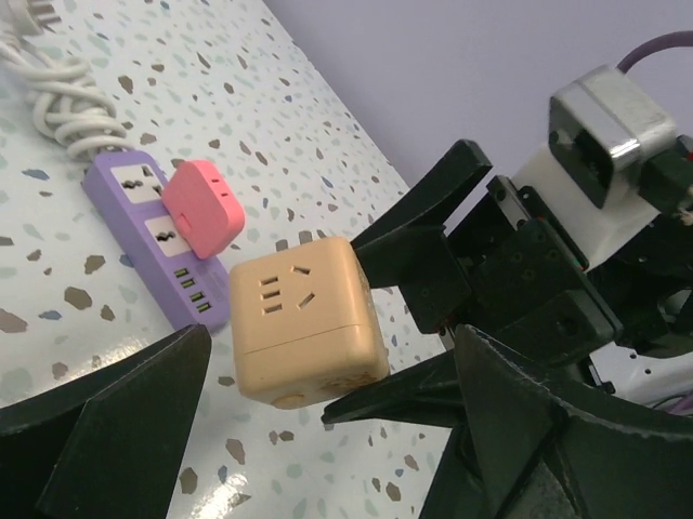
Which is nearest the camera out of the spot at (23, 66) and the spot at (185, 37)? The spot at (23, 66)
Tell me how far into the scene the spot at (334, 276) sits, measured from the camera. 6.7 inches
Which sits in front relative to the camera, the spot at (314, 88) or the spot at (616, 343)? The spot at (616, 343)
what depth is the spot at (50, 318) at 10.7 inches
